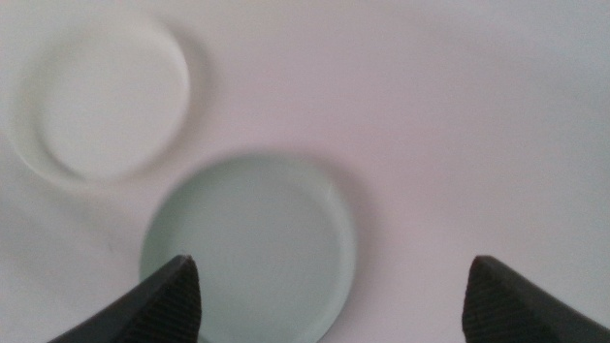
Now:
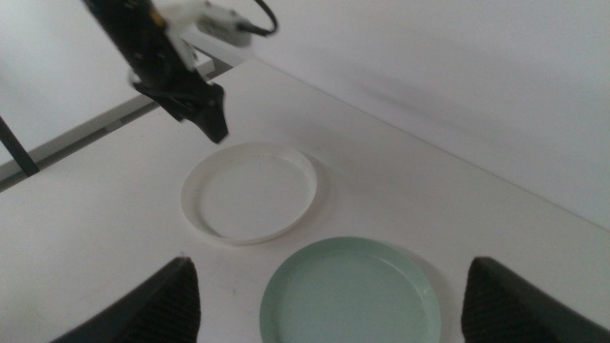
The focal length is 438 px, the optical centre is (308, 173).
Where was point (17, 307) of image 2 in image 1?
out of view
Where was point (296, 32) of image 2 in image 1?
out of view
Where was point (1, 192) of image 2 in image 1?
out of view
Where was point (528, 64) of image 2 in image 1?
out of view
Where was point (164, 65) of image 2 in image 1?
moved
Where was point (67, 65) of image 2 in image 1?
out of view
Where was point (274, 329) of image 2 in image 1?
hidden
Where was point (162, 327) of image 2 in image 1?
on the gripper
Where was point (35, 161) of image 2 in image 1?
out of view
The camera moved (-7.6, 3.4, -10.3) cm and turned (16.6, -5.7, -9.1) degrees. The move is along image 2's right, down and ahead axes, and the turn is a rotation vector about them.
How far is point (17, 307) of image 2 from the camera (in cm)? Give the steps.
In image 1: out of view, so can't triangulate
Depth: about 50.8 cm
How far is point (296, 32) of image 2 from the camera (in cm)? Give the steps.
In image 1: out of view, so can't triangulate
Depth: about 77.8 cm
